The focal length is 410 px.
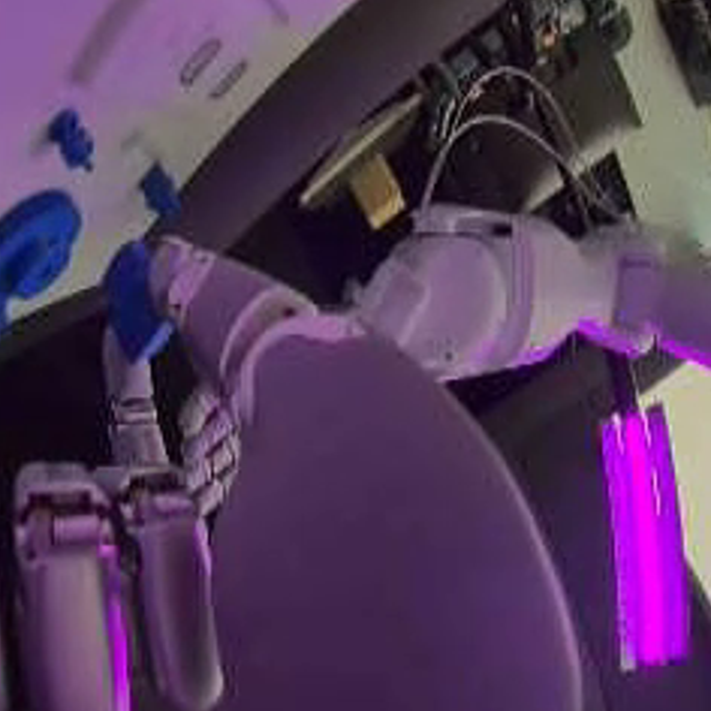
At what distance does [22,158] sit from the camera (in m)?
0.118

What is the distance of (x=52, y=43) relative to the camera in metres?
0.093

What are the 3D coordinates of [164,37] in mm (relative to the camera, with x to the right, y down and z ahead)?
(-66, -102, 130)

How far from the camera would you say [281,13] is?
0.601ft

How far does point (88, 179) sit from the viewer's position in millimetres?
174

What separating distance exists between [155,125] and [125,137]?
20 mm

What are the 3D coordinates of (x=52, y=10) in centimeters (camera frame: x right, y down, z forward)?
(-8.0, -8.8, 8.3)

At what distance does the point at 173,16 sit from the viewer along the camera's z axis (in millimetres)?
125

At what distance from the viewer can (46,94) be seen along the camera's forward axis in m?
0.107

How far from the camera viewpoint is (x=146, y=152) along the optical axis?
0.202 meters

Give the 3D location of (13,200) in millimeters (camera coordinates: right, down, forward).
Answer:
(-142, -61, 130)

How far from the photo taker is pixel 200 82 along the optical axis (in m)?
0.177

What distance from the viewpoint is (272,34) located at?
0.197 metres
